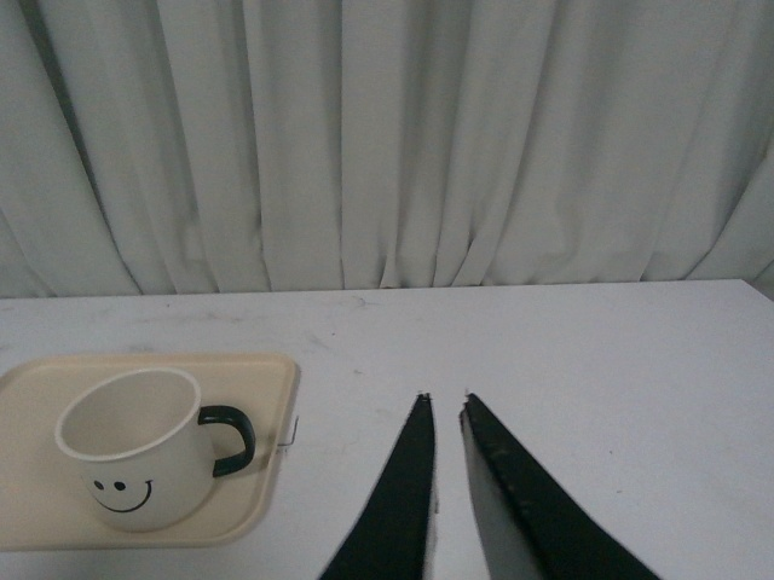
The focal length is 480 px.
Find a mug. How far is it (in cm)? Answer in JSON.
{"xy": [138, 456], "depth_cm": 30.7}
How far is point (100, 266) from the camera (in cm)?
62.2
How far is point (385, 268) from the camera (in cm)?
64.1
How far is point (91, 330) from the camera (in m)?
0.59
